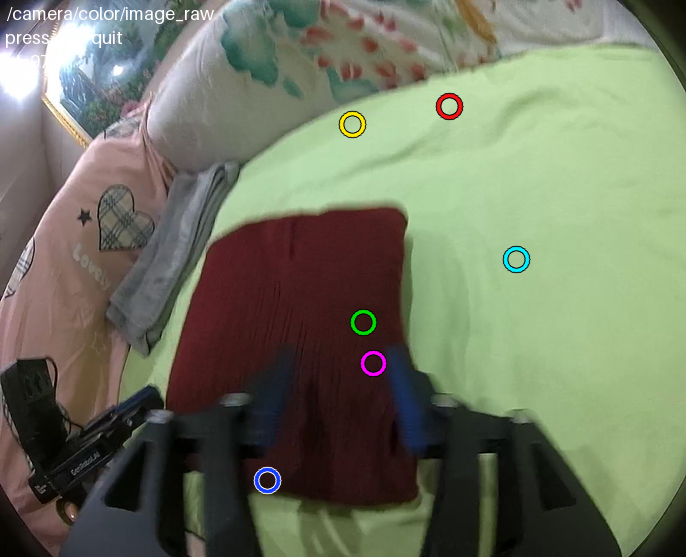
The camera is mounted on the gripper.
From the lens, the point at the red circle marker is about 27.3 cm away.
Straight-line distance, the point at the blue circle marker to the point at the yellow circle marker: 46.6 cm.
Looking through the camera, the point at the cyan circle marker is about 15.5 cm away.
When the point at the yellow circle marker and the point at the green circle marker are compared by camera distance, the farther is the point at the yellow circle marker.
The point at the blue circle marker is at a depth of 11.6 cm.
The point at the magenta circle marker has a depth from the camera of 13.5 cm.
